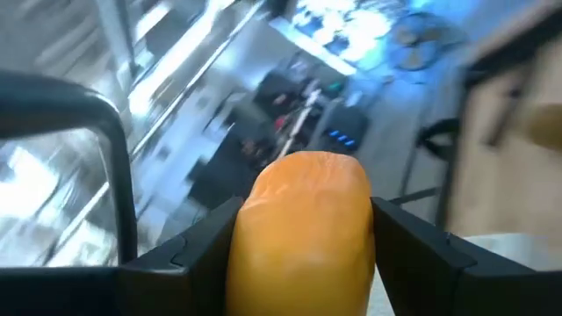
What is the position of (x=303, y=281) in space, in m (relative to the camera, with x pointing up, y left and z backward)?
(-0.030, -0.005, -0.070)

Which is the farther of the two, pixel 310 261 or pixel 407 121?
pixel 407 121

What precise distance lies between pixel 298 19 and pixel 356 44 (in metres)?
0.919

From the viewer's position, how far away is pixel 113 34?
278.0cm

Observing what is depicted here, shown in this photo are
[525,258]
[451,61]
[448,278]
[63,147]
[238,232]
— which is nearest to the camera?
[448,278]

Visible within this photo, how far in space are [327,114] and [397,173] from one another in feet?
5.494

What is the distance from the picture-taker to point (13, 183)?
2.861 meters

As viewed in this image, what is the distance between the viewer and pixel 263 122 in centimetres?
396.7

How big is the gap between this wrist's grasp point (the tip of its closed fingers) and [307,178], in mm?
24

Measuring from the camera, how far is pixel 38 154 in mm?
2941

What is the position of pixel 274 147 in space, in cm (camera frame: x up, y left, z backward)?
(19.0, 11.6, -392.4)

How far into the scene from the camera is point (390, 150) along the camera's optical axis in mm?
2894

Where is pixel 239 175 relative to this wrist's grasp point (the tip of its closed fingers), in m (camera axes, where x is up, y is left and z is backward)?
(-0.175, 0.602, -3.765)

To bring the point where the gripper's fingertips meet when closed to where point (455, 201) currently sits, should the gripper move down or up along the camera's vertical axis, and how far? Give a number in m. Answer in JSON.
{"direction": "down", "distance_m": 0.049}

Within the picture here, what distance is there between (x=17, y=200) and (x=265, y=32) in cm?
361.7

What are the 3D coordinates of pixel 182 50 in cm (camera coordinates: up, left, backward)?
(143.4, 130.8, -367.7)

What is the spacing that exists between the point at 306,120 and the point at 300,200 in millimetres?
3939

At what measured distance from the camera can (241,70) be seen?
4.053m

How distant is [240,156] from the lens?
12.806 ft

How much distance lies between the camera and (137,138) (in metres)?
3.780

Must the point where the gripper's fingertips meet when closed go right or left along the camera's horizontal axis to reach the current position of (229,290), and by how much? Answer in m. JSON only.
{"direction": "left", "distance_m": 0.025}

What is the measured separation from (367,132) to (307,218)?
392.6cm

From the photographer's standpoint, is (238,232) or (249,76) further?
(249,76)

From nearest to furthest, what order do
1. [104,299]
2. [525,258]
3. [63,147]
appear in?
[104,299] → [525,258] → [63,147]

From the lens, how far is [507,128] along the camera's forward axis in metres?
0.456

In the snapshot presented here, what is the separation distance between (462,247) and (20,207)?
414.3 centimetres
